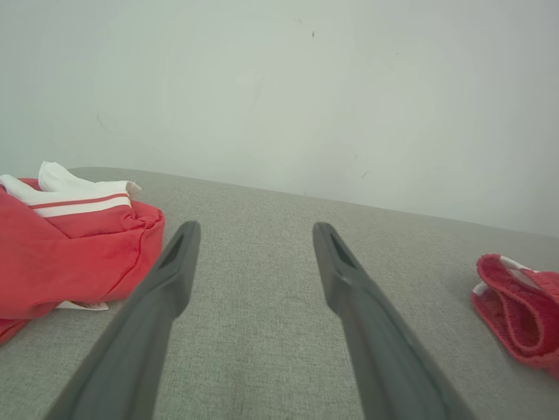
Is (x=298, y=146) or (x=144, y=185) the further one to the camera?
(x=298, y=146)

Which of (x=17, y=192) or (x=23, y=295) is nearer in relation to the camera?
(x=23, y=295)

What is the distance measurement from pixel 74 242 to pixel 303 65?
49.6 cm

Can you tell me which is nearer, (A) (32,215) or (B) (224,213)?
(A) (32,215)

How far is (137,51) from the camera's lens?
50.4 cm

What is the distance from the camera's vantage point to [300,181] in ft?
2.121

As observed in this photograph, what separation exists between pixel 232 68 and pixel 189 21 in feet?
0.354

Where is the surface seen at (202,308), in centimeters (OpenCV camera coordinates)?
(-6.2, 8.0, 21.8)

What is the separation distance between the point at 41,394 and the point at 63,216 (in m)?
0.143

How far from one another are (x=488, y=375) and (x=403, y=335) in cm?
23.9

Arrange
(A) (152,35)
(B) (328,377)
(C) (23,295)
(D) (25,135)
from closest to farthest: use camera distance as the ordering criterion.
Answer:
(C) (23,295) < (B) (328,377) < (A) (152,35) < (D) (25,135)

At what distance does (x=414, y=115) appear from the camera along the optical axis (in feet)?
1.984

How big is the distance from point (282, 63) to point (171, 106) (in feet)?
0.762

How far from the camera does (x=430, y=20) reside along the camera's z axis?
533 mm

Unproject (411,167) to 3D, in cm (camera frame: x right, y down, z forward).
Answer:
(28.8, -9.4, 65.5)

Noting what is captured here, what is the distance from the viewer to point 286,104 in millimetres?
571

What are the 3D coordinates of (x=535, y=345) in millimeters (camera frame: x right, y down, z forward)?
(201, 106, 227)

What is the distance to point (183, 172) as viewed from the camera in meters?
0.612

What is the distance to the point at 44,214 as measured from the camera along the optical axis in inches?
8.70

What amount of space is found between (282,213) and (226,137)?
0.283 metres

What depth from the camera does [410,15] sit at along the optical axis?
1.727 ft

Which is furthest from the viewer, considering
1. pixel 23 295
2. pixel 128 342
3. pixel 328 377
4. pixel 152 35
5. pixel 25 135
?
pixel 25 135

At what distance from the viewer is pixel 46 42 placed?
0.478 meters
